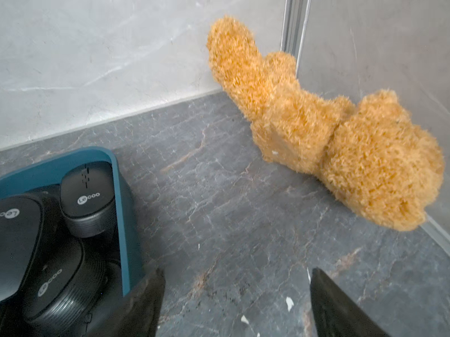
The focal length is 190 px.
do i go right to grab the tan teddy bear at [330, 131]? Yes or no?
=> yes
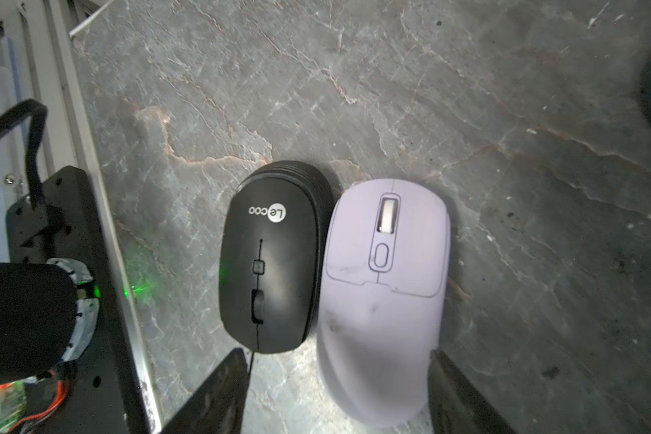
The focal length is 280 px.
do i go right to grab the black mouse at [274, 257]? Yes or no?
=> no
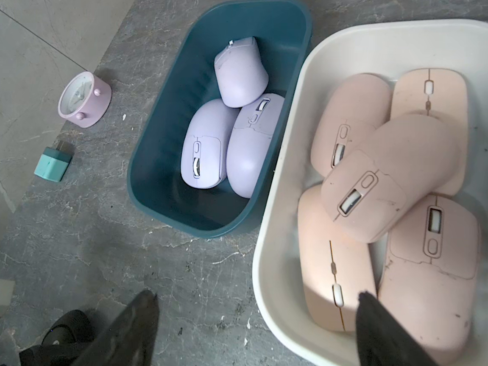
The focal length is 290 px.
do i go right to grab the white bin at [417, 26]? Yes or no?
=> yes
